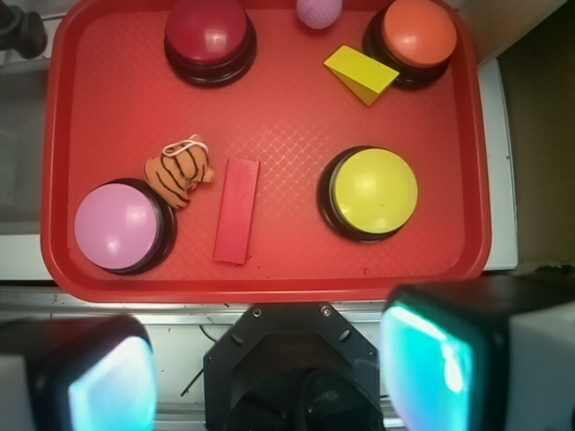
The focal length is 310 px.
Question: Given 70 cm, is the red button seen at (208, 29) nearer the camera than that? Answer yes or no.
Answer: yes

